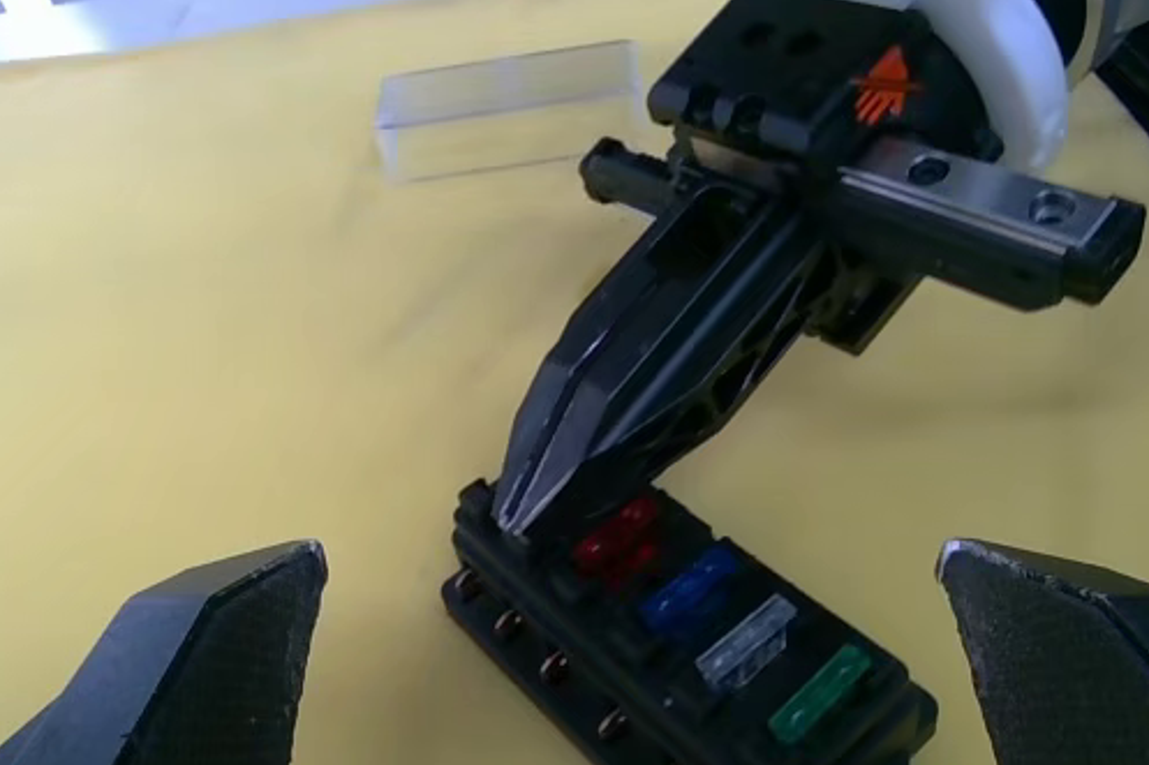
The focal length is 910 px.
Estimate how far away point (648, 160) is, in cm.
20.3
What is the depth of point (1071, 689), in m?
0.08
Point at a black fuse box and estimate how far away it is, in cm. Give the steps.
Pixel: (754, 724)
Opposite edges: (594, 760), (781, 578)
Size in the image = √((781 - 594)² + (760 - 578)²) = 261 px
Physical size ≈ 4.7 cm
Depth = focal length × physical size / size in the image = 910 × 4.7 / 261 = 16.4 cm
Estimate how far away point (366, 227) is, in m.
0.31
